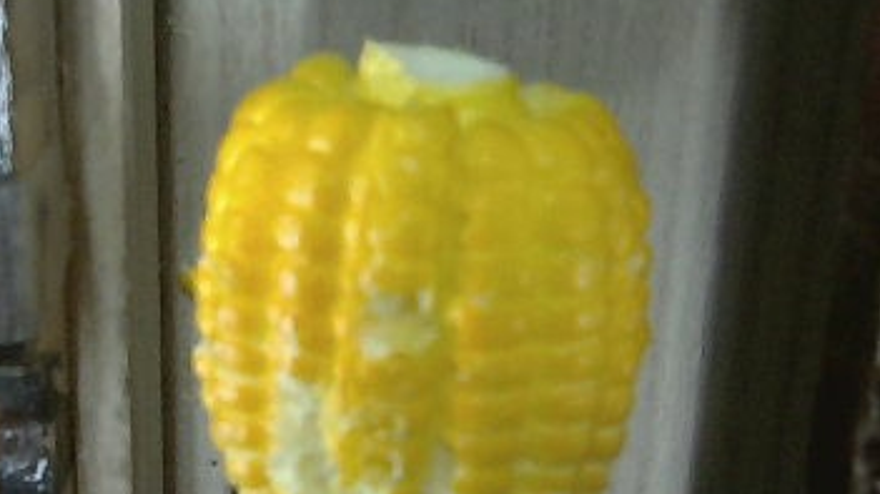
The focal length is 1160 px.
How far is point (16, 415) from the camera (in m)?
0.156
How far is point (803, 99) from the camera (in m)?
0.211
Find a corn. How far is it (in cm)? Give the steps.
Position in the image: (417, 282)
Edges: (196, 372), (635, 372)
Span in the image = 635 - 196 = 439 px
True span ≈ 4.5 cm
Distance = focal length * true span / span in the image = 1160 * 4.5 / 439 = 11.9 cm
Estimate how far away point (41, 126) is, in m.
0.148
